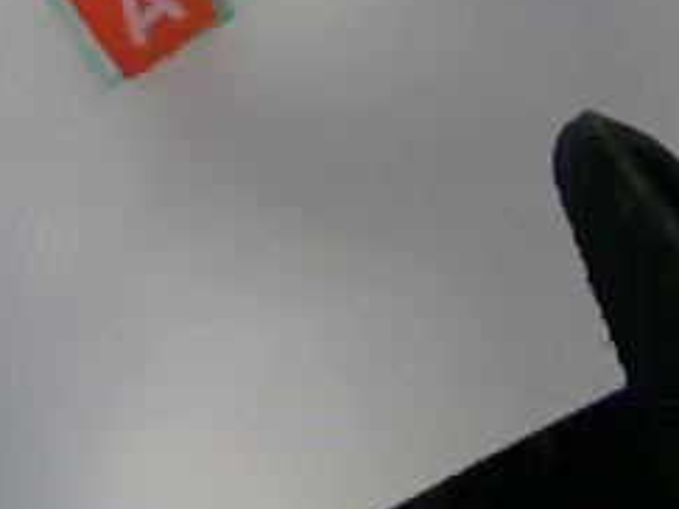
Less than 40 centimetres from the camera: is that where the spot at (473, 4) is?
Yes.
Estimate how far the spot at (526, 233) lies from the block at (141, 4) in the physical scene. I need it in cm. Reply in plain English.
Around 13.6 centimetres.
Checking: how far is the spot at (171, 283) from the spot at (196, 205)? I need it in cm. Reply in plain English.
About 2.5 centimetres apart.
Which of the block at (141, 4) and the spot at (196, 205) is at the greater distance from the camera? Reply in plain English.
The spot at (196, 205), it's more distant.
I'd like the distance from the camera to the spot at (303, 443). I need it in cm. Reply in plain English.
Estimated at 29.3 centimetres.
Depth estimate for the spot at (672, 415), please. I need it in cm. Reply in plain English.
About 10.8 centimetres from the camera.
